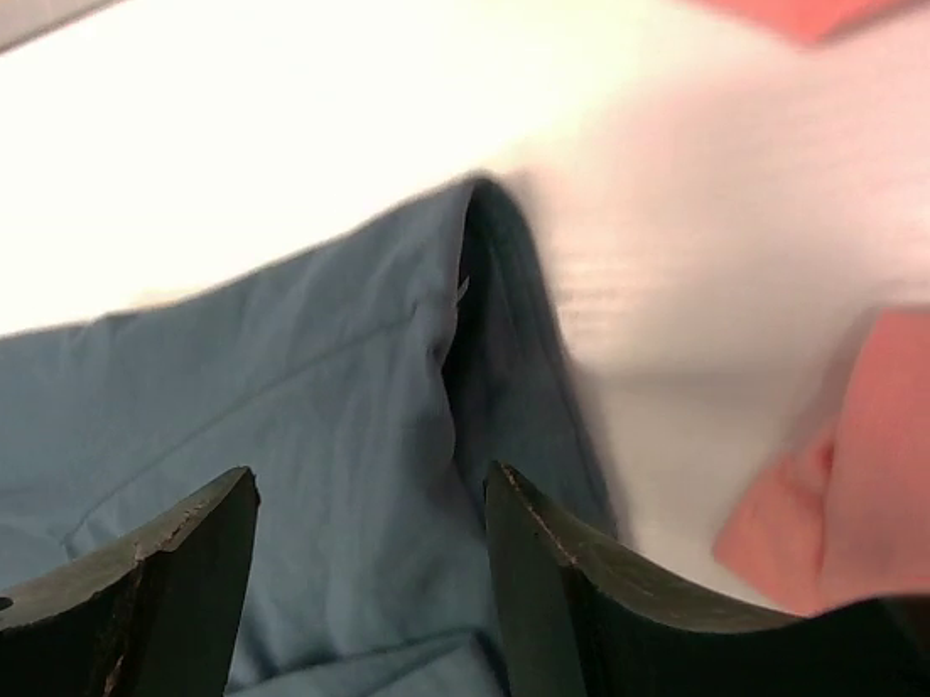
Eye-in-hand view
Q: The pink cloth at column 826, row 532, relative to the gripper: left side or right side?
A: Right.
